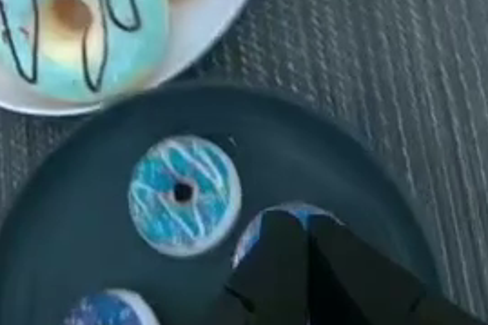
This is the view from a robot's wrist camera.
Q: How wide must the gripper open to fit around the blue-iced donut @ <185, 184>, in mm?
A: ~47 millimeters
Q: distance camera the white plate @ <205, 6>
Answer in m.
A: ~0.270 meters
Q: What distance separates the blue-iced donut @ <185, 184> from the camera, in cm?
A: ~24.8 centimeters
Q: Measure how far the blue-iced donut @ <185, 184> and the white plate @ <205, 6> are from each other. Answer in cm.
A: ~8.3 centimeters
